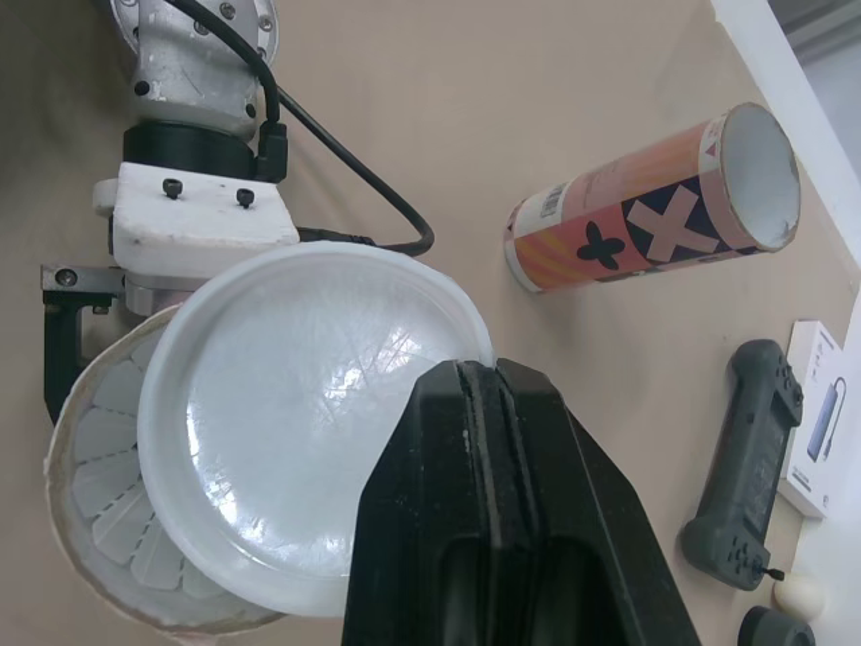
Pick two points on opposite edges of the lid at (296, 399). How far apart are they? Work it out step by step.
Physical size ≈ 6.9 cm
Edge pixels: (198, 567), (384, 252)
Size in pixels = √((384 − 198)² + (567 − 252)²) = 366 px
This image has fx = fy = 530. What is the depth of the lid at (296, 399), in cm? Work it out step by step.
Distance from the camera = focal length × physical size ÷ size in pixels = 530 × 6.9 ÷ 366 = 10.0 cm
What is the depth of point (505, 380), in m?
0.084
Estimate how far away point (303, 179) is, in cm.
28.1
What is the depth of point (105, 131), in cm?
23.6
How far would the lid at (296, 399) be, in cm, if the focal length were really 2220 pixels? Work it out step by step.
Distance from the camera = focal length × physical size ÷ size in pixels = 2220 × 6.9 ÷ 366 = 41.9 cm
